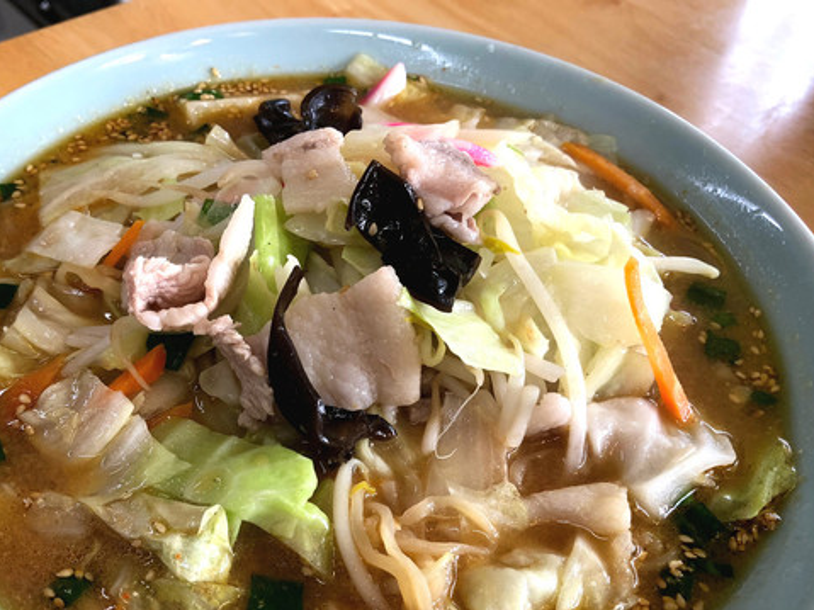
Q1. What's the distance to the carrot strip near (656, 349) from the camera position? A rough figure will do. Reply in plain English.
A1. Around 11 inches.

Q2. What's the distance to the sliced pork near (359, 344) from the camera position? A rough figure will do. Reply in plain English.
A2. Around 10 inches.

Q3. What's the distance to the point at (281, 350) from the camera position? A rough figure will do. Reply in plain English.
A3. Around 10 inches.

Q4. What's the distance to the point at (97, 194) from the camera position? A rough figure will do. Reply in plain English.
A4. Around 12 inches.

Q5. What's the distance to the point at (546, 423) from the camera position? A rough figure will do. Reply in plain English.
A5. Around 10 inches.

